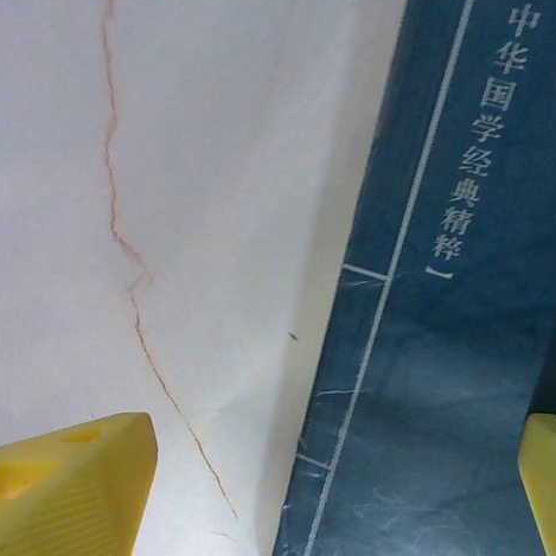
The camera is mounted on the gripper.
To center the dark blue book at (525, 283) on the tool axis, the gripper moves 0.034 m to the right and 0.033 m up.
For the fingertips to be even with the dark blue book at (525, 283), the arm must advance 0.006 m.
